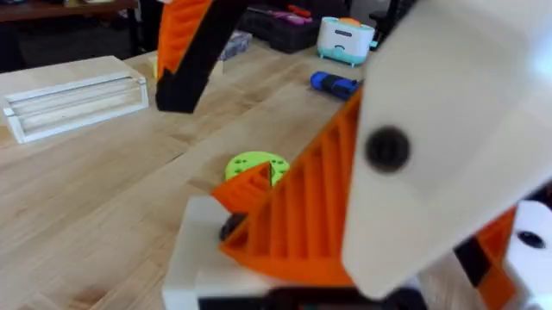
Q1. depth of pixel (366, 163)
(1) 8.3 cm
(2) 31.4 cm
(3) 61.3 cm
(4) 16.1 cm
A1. (1) 8.3 cm

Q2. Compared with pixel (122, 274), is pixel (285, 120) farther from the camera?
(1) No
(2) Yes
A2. (2) Yes

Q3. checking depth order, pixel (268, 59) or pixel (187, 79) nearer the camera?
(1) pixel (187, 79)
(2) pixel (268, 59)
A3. (1) pixel (187, 79)

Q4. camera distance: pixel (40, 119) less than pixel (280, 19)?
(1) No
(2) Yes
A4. (2) Yes

